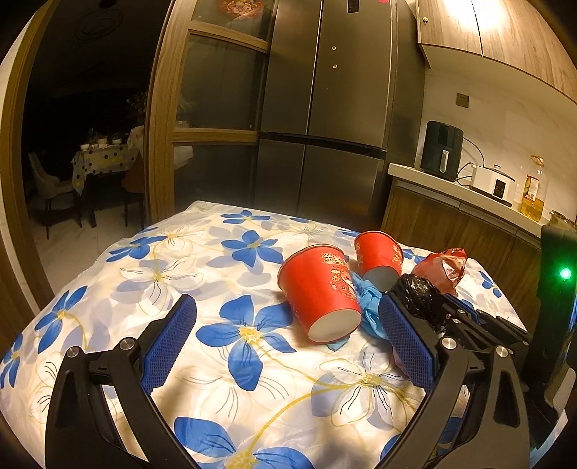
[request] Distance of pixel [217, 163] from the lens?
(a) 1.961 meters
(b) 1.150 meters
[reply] (b)
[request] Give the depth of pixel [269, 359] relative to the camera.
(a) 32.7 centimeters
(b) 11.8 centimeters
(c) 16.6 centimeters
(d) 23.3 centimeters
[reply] (c)
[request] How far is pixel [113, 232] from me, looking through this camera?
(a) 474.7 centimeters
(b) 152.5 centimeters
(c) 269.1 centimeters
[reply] (b)
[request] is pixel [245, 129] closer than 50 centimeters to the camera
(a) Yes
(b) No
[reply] (b)
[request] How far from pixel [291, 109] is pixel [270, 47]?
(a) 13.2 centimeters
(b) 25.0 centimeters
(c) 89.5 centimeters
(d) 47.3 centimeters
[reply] (d)
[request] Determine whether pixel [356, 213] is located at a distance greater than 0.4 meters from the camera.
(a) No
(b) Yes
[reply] (b)
